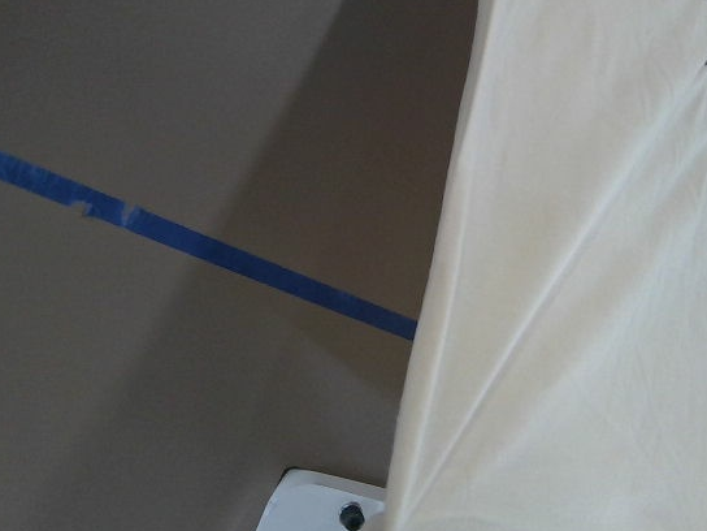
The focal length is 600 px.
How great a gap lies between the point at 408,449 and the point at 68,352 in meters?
0.151

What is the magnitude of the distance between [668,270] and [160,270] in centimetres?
23.0

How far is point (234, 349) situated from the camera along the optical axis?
0.270 m

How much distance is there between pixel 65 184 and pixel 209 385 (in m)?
0.105

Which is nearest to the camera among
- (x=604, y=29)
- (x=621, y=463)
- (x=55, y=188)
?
(x=55, y=188)

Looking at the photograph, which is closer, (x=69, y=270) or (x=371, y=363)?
(x=69, y=270)

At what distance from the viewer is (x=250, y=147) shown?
9.98 inches

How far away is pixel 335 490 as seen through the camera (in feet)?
0.973

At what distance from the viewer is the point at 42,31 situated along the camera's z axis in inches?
8.68

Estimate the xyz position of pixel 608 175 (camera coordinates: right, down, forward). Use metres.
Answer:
(0.106, -0.038, 0.253)

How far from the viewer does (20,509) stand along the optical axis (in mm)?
255

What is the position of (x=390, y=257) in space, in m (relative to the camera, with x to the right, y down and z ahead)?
(0.017, -0.004, 0.284)

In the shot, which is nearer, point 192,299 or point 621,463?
point 192,299

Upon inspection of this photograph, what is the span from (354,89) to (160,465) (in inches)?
7.38

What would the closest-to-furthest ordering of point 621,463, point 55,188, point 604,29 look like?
point 55,188
point 604,29
point 621,463

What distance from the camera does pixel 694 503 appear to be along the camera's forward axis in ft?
1.013

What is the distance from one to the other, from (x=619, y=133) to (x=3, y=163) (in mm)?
246

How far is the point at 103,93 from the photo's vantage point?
0.762ft

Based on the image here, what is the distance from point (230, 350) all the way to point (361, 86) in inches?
5.11

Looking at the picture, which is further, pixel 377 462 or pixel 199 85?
pixel 377 462

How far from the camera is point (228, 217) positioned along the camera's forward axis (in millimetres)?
258

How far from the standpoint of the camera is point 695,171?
0.284 m

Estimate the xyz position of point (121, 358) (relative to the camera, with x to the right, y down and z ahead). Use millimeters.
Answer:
(-98, 39, 255)
